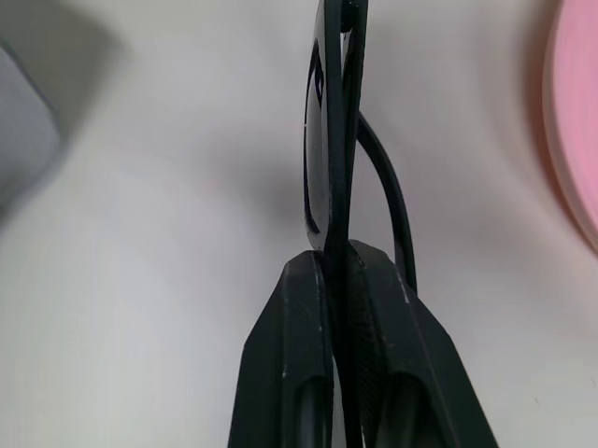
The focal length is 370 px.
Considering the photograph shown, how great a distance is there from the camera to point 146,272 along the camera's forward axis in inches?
5.40

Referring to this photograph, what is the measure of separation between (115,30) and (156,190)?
0.223 feet

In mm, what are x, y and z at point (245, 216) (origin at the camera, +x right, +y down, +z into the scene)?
(-19, -3, 140)

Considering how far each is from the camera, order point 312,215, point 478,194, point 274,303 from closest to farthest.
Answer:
point 274,303, point 312,215, point 478,194

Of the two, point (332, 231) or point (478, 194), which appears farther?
point (478, 194)

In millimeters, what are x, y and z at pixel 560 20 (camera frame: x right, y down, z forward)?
(101, -77, 139)

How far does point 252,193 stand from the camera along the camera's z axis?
0.140 m

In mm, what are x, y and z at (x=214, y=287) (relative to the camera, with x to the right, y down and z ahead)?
(-30, 24, 136)

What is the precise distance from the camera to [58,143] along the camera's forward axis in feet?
0.462

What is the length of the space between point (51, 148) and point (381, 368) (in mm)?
144

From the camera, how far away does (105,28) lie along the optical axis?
5.75 inches

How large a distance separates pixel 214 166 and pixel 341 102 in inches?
3.00

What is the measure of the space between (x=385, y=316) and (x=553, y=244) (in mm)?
119

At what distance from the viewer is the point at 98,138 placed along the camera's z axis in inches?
5.60

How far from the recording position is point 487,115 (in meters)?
0.149

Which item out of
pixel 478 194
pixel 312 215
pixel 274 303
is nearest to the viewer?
pixel 274 303

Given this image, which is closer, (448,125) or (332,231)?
(332,231)

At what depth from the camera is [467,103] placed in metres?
0.149

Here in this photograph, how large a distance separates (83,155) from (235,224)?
0.065 meters

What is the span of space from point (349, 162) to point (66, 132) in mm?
118

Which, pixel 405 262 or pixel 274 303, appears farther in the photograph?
pixel 405 262

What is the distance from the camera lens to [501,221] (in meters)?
0.145

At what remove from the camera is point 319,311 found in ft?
0.221
